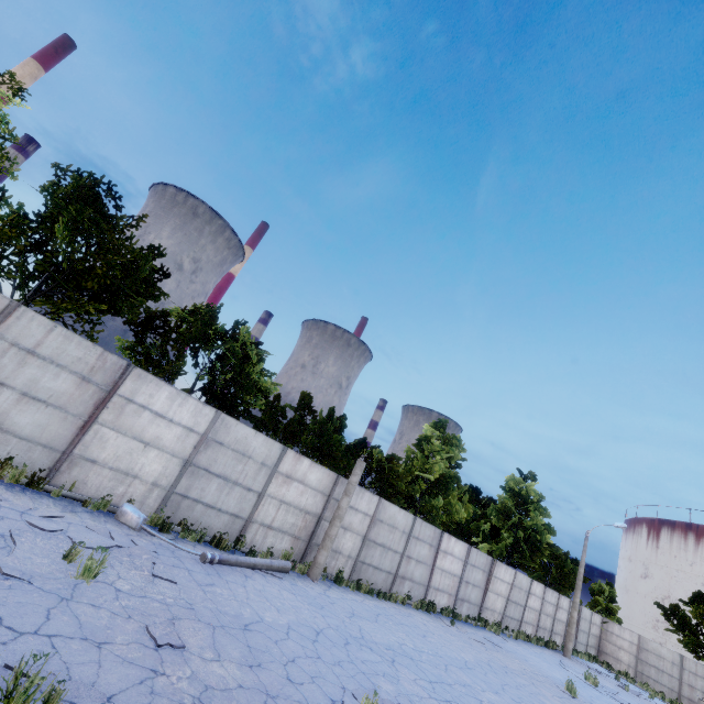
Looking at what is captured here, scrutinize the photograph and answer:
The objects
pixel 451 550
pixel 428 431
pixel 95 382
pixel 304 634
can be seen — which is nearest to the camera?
pixel 304 634

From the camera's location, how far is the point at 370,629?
34.8ft

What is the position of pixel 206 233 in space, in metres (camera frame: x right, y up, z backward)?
(-31.73, 25.74, -76.62)

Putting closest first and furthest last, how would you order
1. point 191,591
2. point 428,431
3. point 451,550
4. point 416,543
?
point 191,591 → point 416,543 → point 451,550 → point 428,431

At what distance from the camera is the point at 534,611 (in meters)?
25.8

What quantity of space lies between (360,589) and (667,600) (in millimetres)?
102478

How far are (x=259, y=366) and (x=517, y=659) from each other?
18598 mm

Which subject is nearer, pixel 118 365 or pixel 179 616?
pixel 179 616

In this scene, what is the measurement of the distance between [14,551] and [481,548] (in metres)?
31.4

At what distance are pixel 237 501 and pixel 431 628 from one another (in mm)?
9761

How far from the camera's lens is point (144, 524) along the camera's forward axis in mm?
9461

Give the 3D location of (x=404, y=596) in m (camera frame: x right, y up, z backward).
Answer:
(2.59, -12.14, -17.45)

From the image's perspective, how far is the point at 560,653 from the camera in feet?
84.6

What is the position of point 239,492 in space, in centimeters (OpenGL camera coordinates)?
(-399, -497, -1247)

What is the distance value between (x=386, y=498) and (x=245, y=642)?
15021 mm

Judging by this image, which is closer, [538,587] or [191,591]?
[191,591]

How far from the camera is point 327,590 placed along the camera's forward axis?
41.3 ft

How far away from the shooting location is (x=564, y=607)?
29.3 metres

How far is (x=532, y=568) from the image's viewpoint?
37.9m

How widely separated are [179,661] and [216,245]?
83.7 meters

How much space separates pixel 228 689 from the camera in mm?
5062

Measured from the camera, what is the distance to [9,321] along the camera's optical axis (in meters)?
8.92

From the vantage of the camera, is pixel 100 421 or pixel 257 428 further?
pixel 257 428
